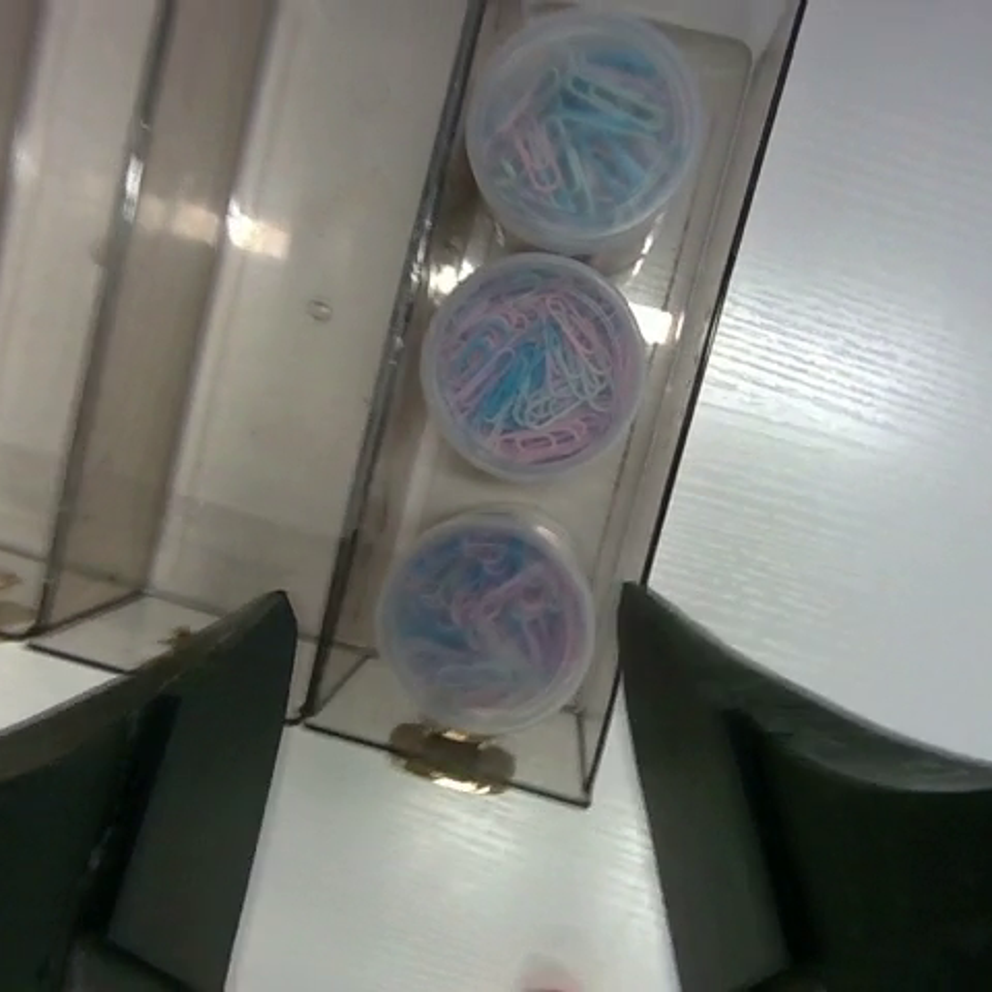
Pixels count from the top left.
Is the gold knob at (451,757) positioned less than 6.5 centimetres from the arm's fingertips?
No.
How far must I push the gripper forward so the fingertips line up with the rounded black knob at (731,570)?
Not in this picture.
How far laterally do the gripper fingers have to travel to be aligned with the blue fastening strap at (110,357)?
Not in this picture.
